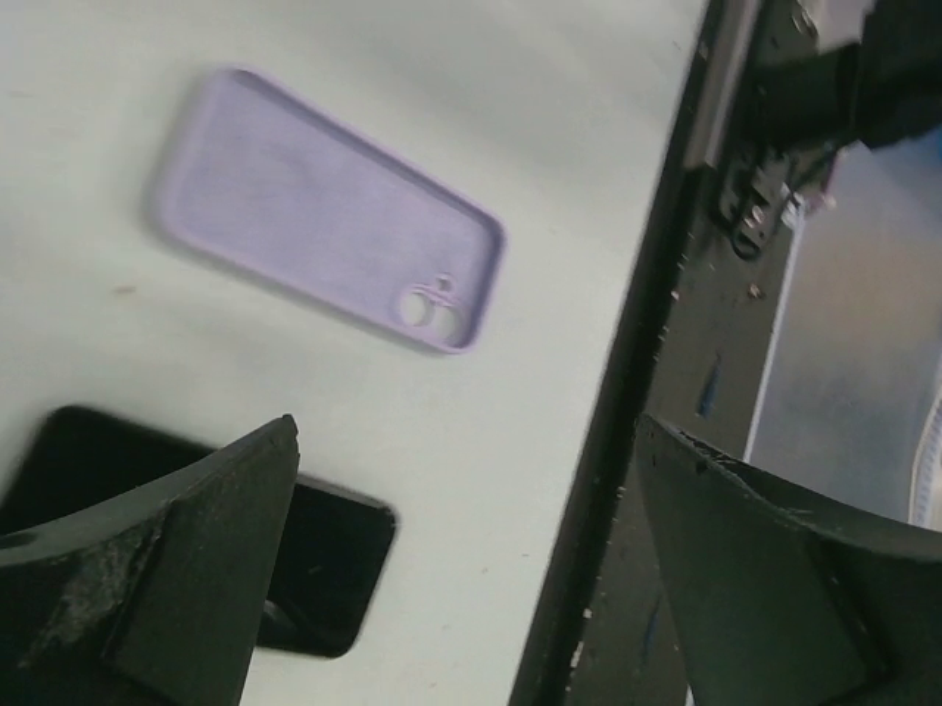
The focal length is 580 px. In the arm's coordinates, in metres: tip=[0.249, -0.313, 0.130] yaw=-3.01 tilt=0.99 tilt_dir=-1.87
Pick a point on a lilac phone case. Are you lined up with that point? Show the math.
Lilac phone case: at (270, 187)
Going straight down, the gripper lands at: (323, 394)
Gap right in the image ≈ -0.023 m
Gap up in the image ≈ 0.087 m
Image right, in the arm's axes = (cos(yaw), sin(yaw)) = (cos(-3.01), sin(-3.01)) = (-0.991, -0.131)
Image up, in the arm's axes = (-sin(yaw), cos(yaw)) = (0.131, -0.991)
Move = gap right · image right + gap up · image up = -0.023 · (-0.991, -0.131) + 0.087 · (0.131, -0.991) = (0.034, -0.083) m
Target = tip + move = (0.249, -0.313) + (0.034, -0.083) = (0.283, -0.396) m
Distance to move = √(0.034² + (-0.083)²) = 0.090 m
Lined up (within 0.02 m)? 0.090 ≥ 0.02, so no
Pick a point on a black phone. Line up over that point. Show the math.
Black phone: at (86, 456)
Going straight down, the gripper lands at: (323, 394)
Gap right in the image ≈ -0.088 m
Gap up in the image ≈ -0.018 m
Image right, in the arm's axes = (cos(yaw), sin(yaw)) = (cos(-3.01), sin(-3.01)) = (-0.991, -0.131)
Image up, in the arm's axes = (-sin(yaw), cos(yaw)) = (0.131, -0.991)
Move = gap right · image right + gap up · image up = -0.088 · (-0.991, -0.131) + (-0.018) · (0.131, -0.991) = (0.085, 0.029) m
Target = tip + move = (0.249, -0.313) + (0.085, 0.029) = (0.334, -0.284) m
Distance to move = √(0.085² + 0.029²) = 0.090 m
Lined up before the move (within 0.02 m)? 0.090 ≥ 0.02, so no
